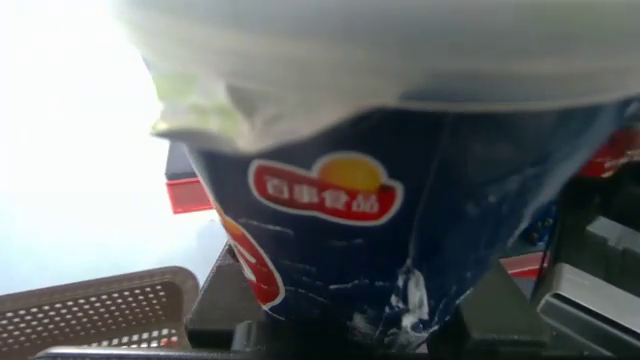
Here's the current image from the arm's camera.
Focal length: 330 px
How much distance separates the camera from pixel [130, 339]? 37.9 cm
